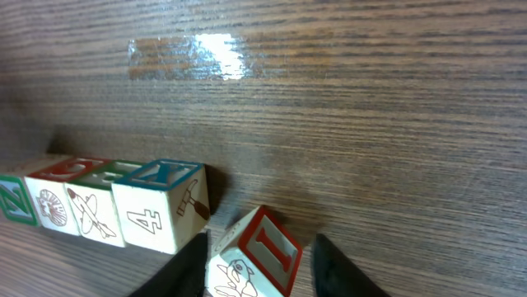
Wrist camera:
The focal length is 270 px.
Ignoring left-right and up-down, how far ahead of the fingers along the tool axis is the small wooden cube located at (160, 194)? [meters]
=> About 0.014 m.
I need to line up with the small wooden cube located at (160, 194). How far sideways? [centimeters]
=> Estimate: 3.9 cm to the left.
